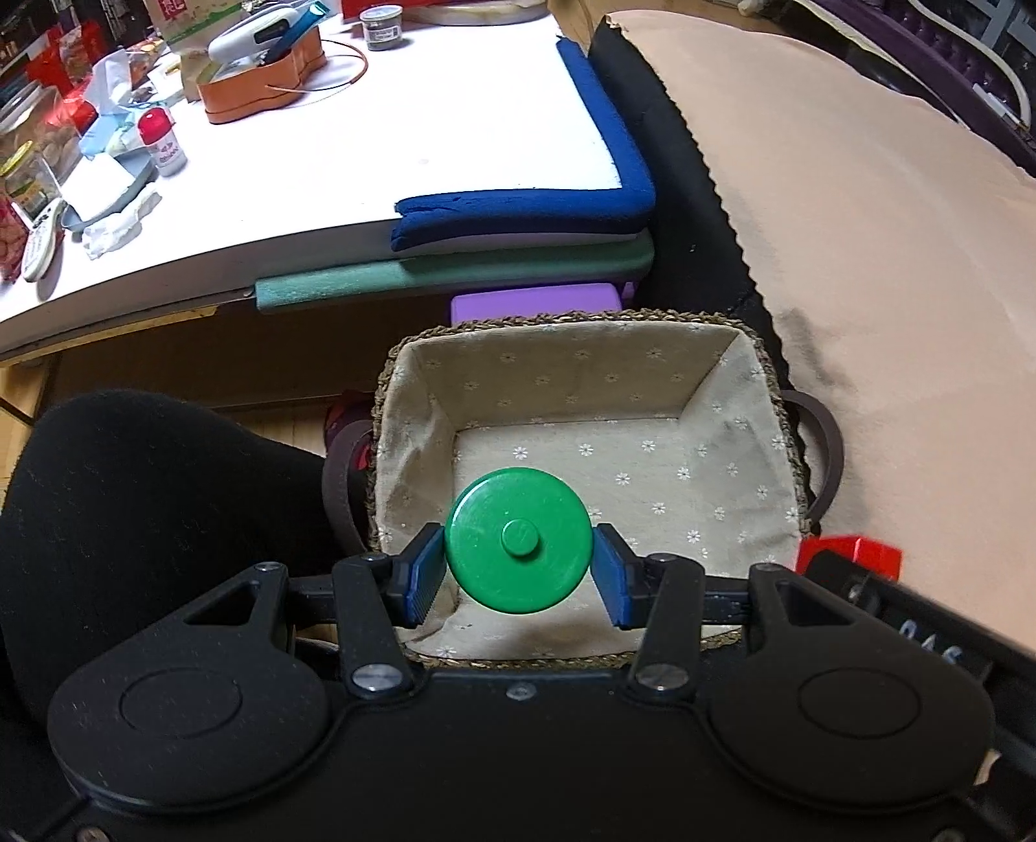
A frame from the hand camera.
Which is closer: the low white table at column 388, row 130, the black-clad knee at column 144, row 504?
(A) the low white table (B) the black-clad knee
B
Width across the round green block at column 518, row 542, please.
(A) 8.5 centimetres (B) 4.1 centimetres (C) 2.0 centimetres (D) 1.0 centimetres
B
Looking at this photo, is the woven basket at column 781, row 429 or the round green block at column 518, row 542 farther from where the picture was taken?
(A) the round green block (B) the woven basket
B
